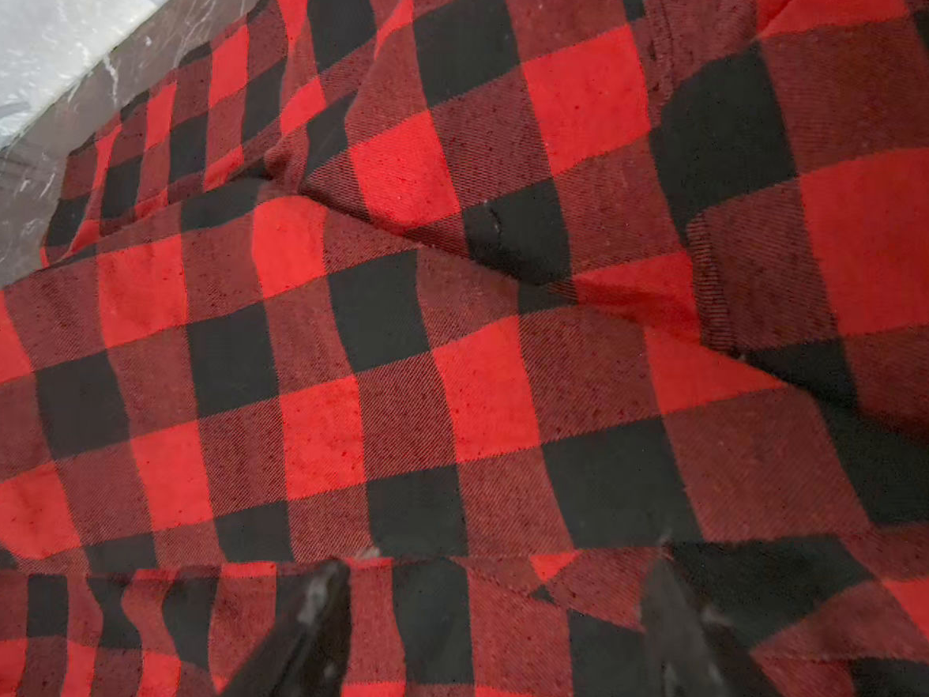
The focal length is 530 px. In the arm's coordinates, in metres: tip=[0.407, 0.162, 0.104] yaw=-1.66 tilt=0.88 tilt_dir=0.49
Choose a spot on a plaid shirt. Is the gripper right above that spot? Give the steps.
Plaid shirt: pixel (696, 197)
Where the gripper would land: (620, 518)
Gap right in the image ≈ 0.028 m
Gap up in the image ≈ 0.085 m
Image right, in the arm's axes = (cos(yaw), sin(yaw)) = (cos(-1.66), sin(-1.66)) = (-0.089, -0.996)
Image up, in the arm's axes = (-sin(yaw), cos(yaw)) = (0.996, -0.089)
Move = gap right × image right + gap up × image up = 0.028 × (-0.089, -0.996) + 0.085 × (0.996, -0.089) = (0.082, -0.035) m
Goal = tip + move = (0.407, 0.162) + (0.082, -0.035) = (0.489, 0.127) m
Length of the move = √(0.082² + (-0.035)²) = 0.089 m
Lined up (within 0.02 m)? 0.089 ≥ 0.02, so no
